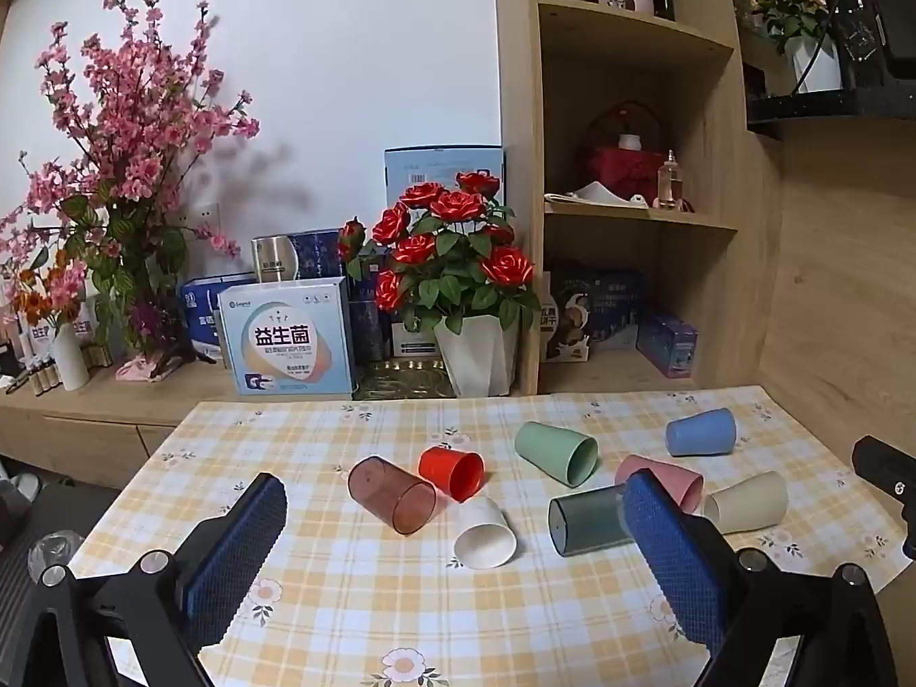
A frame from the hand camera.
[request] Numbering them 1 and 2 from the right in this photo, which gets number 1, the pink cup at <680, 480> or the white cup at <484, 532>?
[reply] The pink cup.
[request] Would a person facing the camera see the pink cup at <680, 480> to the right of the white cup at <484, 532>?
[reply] No.
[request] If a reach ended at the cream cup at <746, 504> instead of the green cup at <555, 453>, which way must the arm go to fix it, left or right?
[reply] Left.
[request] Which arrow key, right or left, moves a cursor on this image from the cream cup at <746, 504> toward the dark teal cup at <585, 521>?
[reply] Left.
